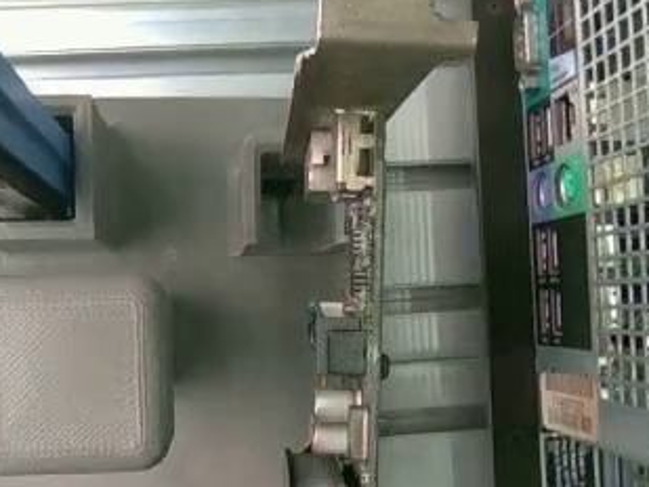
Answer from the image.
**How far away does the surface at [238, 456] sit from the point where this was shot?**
It's roughly 10.1 inches from the lens.

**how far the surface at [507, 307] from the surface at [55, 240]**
Best guess: 5.4 inches.

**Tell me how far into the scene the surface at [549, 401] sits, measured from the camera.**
It's 9.8 inches away.

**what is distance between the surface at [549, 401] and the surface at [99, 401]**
It comes to 6.7 inches.

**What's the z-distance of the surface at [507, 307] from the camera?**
About 10.2 inches from the camera.

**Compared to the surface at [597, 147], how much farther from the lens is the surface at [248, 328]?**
By about 1.6 inches.

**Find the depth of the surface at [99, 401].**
Somewhere near 4.5 inches.

